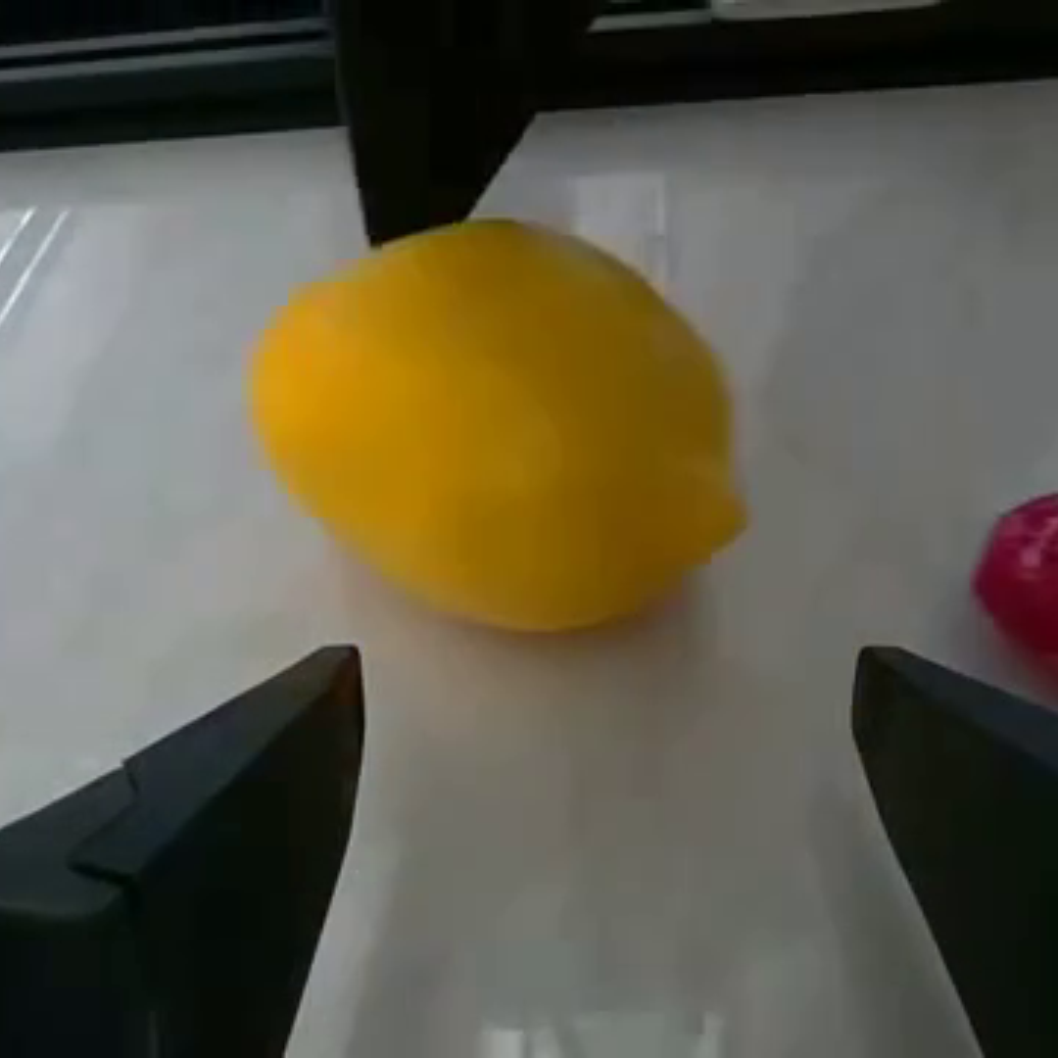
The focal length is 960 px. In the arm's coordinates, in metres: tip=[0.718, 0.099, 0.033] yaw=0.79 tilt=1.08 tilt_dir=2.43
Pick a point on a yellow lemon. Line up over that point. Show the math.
Yellow lemon: at (495, 427)
Where the gripper would land: (629, 792)
Offset right in the image ≈ -0.012 m
Offset up in the image ≈ 0.025 m
Image right, in the arm's axes = (cos(yaw), sin(yaw)) = (cos(0.79), sin(0.79)) = (0.704, 0.710)
Image up, in the arm's axes = (-sin(yaw), cos(yaw)) = (-0.710, 0.704)
Move = offset right * image right + offset up * image up = -0.012 * (0.704, 0.710) + 0.025 * (-0.710, 0.704) = (-0.026, 0.009) m
Target = tip + move = (0.718, 0.099) + (-0.026, 0.009) = (0.692, 0.108) m
Distance to move = sqrt((-0.026)^2 + 0.009^2) = 0.028 m
Lined up before moving (within 0.02 m)? 0.028 >= 0.02, so no
